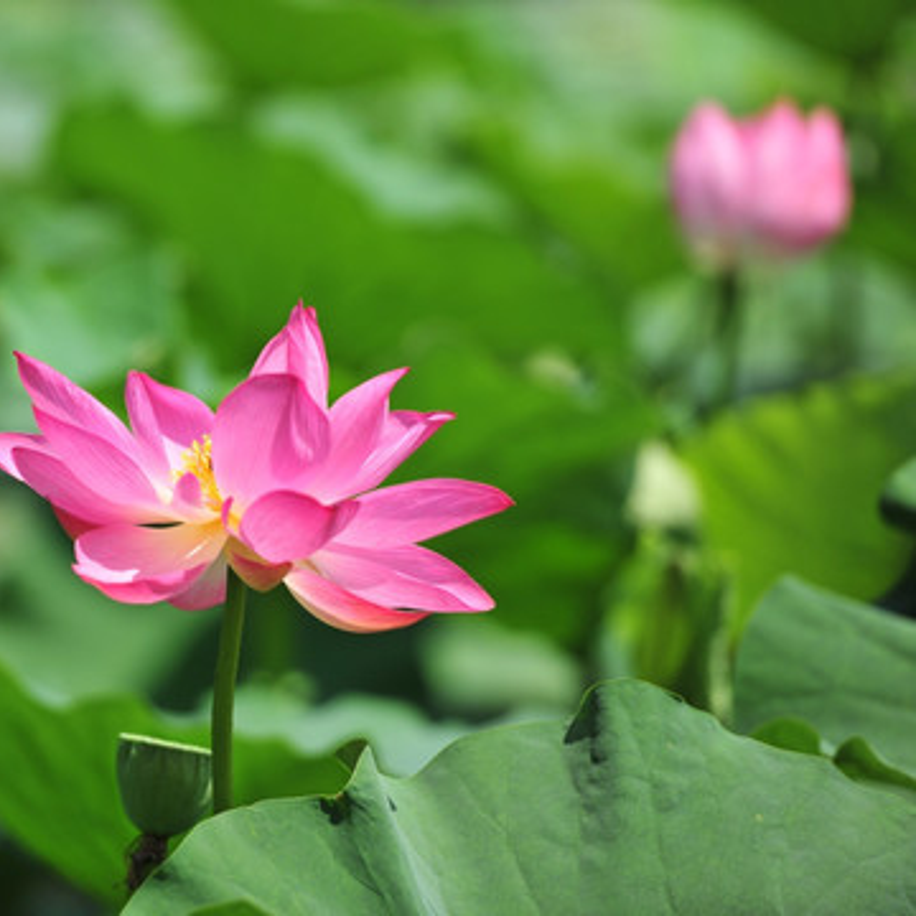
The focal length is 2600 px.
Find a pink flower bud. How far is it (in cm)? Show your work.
Location: (759, 181)
Edge pixels: (673, 194), (848, 171)
Size in pixels = √((848 − 673)² + (194 − 171)²) = 177 px
True size ≈ 10.5 cm
Distance = focal length × true size / size in pixels = 2600 × 10.5 / 177 = 154.2 cm
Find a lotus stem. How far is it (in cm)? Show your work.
Location: (227, 693)
Edge pixels: (217, 812), (232, 571)
Size in pixels = √((232 − 217)² + (812 − 571)²) = 241 px
True size ≈ 8.8 cm
Distance = focal length × true size / size in pixels = 2600 × 8.8 / 241 = 94.9 cm
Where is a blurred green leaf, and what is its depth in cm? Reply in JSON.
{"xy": [11, 741], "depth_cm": 121.0}
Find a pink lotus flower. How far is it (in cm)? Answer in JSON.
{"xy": [250, 489], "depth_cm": 94.0}
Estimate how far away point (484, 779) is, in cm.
99.6
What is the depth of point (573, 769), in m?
1.00
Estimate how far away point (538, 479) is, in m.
1.54
